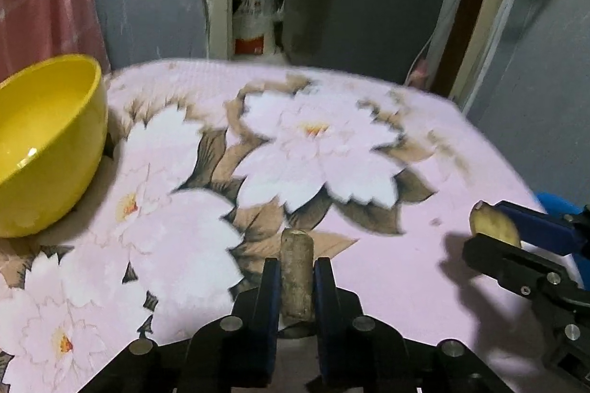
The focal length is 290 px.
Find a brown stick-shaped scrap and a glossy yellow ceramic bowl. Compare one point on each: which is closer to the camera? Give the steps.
Brown stick-shaped scrap: at (295, 255), depth ≈ 12.2 cm
Glossy yellow ceramic bowl: at (46, 112), depth ≈ 16.4 cm
Comparison: 12.2 < 16.4
Closer: brown stick-shaped scrap
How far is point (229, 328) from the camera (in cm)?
7.7
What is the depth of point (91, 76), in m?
0.150
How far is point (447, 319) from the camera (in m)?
0.123
